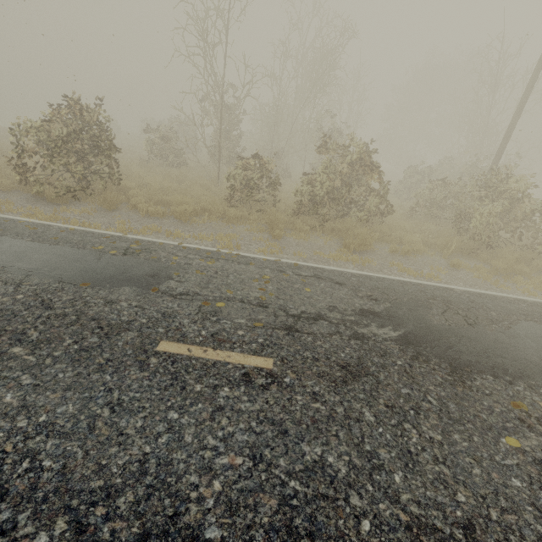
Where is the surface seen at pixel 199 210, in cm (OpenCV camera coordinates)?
(-271, -230, 1027)

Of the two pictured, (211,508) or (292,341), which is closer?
(211,508)

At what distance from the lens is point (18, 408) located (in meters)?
2.58

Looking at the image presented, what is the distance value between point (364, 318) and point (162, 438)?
11.7ft

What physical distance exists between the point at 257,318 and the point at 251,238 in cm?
442

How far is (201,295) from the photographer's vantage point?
4715 millimetres

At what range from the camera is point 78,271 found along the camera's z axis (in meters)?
4.87

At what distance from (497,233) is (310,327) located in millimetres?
9370

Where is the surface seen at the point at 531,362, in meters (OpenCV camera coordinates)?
(4.10, 1.43, 4.27)

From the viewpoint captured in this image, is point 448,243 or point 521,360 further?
point 448,243

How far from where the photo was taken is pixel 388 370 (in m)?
3.67

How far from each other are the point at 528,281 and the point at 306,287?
7.12 meters

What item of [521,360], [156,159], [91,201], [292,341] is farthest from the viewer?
[156,159]

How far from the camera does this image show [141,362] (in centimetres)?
323

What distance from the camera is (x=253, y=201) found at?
11219 millimetres

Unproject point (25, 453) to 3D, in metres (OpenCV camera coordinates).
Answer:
(-2.05, 1.53, 2.27)

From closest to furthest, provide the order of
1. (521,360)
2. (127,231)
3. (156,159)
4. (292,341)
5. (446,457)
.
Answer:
(446,457), (292,341), (521,360), (127,231), (156,159)

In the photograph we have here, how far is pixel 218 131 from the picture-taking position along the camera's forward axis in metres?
16.6

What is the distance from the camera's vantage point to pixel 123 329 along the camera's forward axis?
3.70 m

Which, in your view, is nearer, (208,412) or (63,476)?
(63,476)

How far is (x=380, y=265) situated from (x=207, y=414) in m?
6.51

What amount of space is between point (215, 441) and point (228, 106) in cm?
1783

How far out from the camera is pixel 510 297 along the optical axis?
660 centimetres
